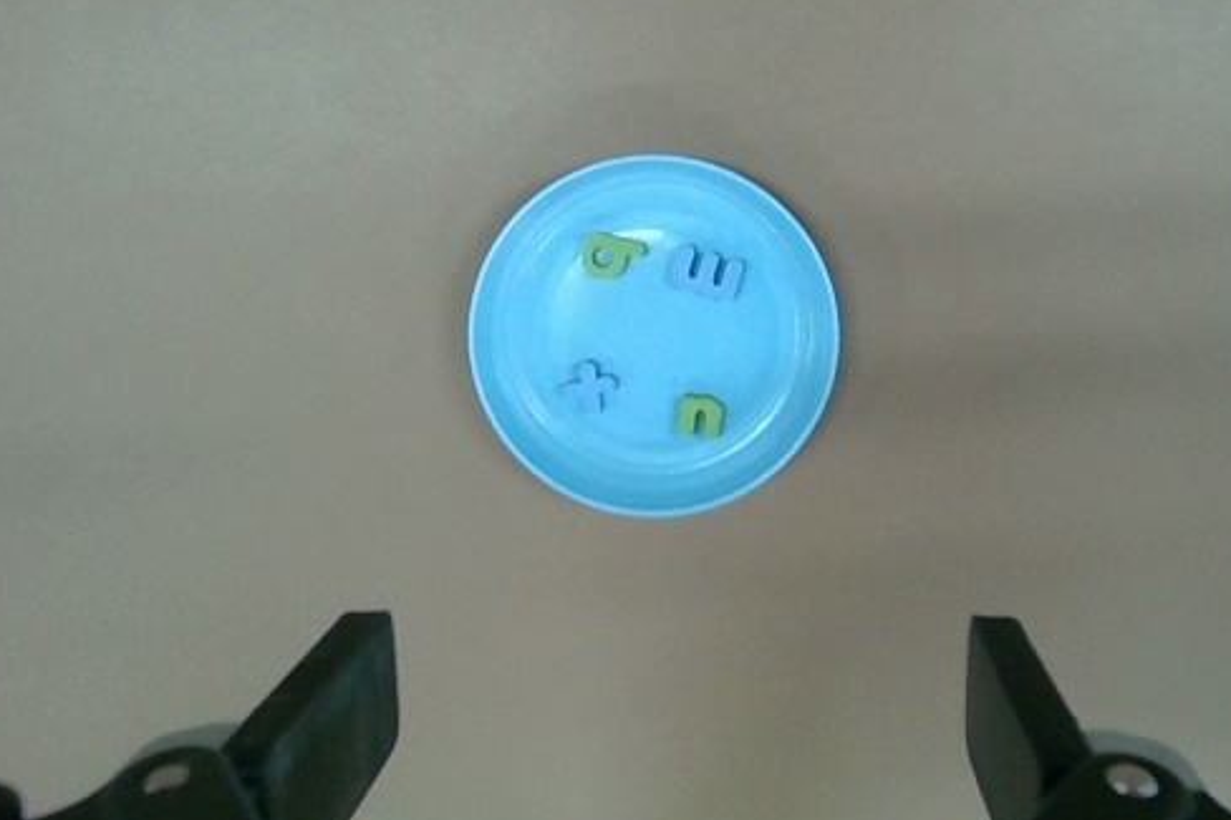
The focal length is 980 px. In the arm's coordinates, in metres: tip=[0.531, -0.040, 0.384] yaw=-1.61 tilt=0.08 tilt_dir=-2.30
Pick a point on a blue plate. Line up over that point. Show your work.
Blue plate: pixel (652, 331)
Spot straight below the gripper: (683, 321)
Offset right in the image ≈ -0.017 m
Offset up in the image ≈ -0.005 m
Image right, in the arm's axes = (cos(yaw), sin(yaw)) = (cos(-1.61), sin(-1.61)) = (-0.039, -0.999)
Image up, in the arm's axes = (-sin(yaw), cos(yaw)) = (0.999, -0.039)
Move = offset right × image right + offset up × image up = -0.017 × (-0.039, -0.999) + (-0.005) × (0.999, -0.039) = (-0.004, 0.017) m
Target = tip + move = (0.531, -0.040) + (-0.004, 0.017) = (0.527, -0.023) m
Distance to move = √((-0.004)² + 0.017²) = 0.017 m
Lined up before the move (within 0.02 m)? 0.017 < 0.02, so yes
